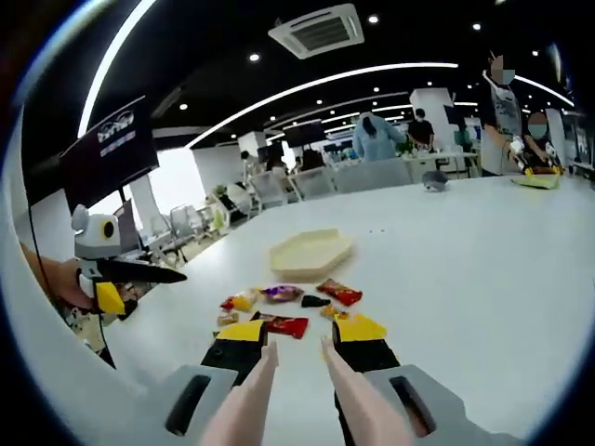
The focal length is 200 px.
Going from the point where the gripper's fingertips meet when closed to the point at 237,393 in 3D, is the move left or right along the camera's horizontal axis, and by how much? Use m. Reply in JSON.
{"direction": "left", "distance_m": 0.030}

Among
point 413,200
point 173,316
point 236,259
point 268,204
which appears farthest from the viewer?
point 268,204

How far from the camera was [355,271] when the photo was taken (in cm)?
37.9

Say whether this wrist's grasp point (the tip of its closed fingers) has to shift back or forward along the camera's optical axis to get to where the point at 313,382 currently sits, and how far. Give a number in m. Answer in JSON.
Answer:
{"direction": "forward", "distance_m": 0.053}

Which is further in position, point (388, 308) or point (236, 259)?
point (236, 259)

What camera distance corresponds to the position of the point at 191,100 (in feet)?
9.287

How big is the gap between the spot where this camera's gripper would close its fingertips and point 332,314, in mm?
172

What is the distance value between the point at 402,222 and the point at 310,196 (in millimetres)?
1627

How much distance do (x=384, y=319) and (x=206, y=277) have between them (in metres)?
0.495

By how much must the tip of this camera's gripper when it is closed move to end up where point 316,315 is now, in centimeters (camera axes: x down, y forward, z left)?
(8.1, 16.7, -1.4)

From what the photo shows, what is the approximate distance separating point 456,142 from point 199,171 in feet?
20.865

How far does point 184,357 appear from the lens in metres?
0.242

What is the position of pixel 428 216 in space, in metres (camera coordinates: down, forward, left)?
(-0.040, 0.508, -0.386)

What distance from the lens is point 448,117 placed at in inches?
89.98

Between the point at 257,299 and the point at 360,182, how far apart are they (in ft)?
3.229

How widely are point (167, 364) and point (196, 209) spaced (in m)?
4.810

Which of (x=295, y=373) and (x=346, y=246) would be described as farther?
(x=346, y=246)

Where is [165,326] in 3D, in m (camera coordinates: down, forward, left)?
(0.219, 0.330, 0.306)

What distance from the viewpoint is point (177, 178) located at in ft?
14.578

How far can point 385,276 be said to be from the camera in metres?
0.334

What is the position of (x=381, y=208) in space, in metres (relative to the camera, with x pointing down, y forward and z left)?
(-0.081, 0.695, -0.304)

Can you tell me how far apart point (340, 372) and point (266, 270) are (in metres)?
0.439

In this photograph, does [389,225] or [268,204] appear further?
[268,204]

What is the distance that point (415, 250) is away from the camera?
37.7 cm

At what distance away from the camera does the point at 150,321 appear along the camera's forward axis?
354mm

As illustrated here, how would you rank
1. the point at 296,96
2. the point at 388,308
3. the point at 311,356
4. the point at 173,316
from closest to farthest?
the point at 311,356 < the point at 388,308 < the point at 173,316 < the point at 296,96

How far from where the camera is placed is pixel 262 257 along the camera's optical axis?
568mm
